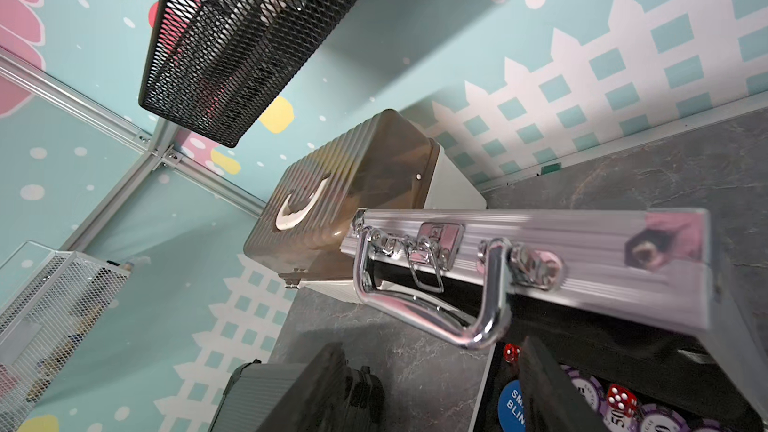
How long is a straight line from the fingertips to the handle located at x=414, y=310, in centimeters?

4.0

